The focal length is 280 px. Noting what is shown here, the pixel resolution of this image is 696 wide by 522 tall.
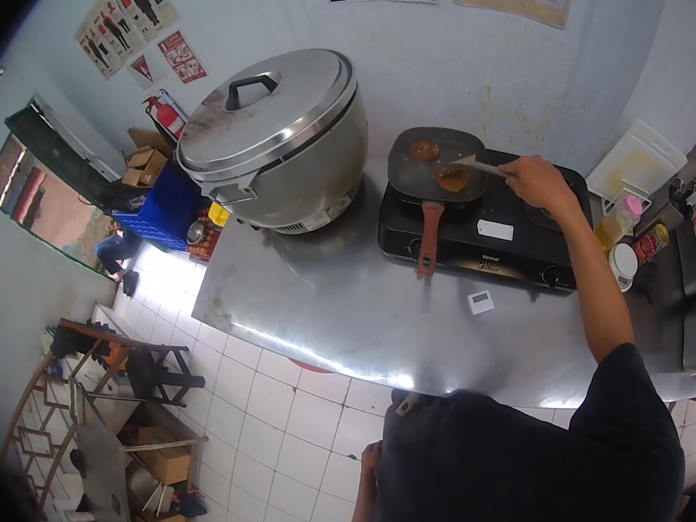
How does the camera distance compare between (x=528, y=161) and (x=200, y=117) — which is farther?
(x=200, y=117)

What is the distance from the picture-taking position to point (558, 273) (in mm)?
537

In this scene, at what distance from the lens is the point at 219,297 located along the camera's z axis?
0.845 m

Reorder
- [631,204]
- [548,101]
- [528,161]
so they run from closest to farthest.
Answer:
[528,161] → [631,204] → [548,101]

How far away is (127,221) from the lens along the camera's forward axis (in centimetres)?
163.6

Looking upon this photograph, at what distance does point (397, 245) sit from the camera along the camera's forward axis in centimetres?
69.7

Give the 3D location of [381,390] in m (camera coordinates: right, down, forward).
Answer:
(0.166, 0.687, 1.353)

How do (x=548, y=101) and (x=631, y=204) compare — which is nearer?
(x=631, y=204)

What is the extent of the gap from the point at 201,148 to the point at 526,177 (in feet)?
2.009

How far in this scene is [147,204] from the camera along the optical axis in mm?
1499

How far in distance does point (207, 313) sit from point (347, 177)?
0.630 meters

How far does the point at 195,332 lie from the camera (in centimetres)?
184.6

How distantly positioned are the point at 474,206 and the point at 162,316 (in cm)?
255.6

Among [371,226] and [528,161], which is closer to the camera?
[528,161]

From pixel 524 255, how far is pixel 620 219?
342mm

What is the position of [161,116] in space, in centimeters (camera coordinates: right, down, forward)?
(-107.1, -78.5, 113.2)

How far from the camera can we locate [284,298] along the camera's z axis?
31.81 inches

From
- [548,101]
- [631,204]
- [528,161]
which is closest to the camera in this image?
[528,161]

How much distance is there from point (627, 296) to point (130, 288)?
3.663m

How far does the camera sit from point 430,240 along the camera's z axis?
543mm

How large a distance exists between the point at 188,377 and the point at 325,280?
1496mm

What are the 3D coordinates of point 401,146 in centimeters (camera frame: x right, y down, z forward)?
(13.5, -30.1, 67.2)

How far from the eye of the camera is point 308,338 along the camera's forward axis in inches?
28.77
